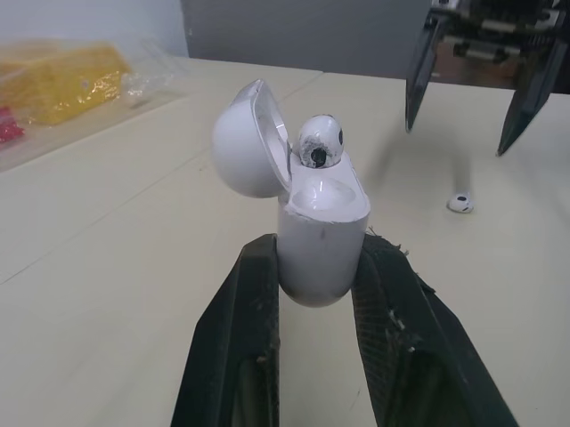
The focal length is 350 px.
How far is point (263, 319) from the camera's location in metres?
0.062

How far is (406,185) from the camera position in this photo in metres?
0.301

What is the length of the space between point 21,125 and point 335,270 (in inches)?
18.94

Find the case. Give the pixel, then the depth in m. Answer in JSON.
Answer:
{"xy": [321, 240], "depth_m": 0.073}

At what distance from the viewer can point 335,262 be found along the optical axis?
7.6 centimetres

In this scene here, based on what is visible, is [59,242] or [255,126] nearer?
[255,126]

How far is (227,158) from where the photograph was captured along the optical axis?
0.071m

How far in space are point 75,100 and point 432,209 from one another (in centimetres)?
44.4

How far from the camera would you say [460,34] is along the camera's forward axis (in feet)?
0.735

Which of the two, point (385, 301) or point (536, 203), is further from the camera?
point (536, 203)

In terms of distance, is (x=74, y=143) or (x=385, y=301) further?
(x=74, y=143)

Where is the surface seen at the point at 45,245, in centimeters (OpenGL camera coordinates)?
(-17.6, -2.3, -25.3)

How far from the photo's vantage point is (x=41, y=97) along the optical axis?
415 mm

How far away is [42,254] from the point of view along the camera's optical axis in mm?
245

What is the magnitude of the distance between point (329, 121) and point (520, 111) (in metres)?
0.190

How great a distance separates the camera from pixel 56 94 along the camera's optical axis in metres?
0.426

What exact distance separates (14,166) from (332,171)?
16.02 inches

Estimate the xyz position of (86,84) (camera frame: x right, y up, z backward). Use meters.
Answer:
(-0.260, 0.169, -0.452)
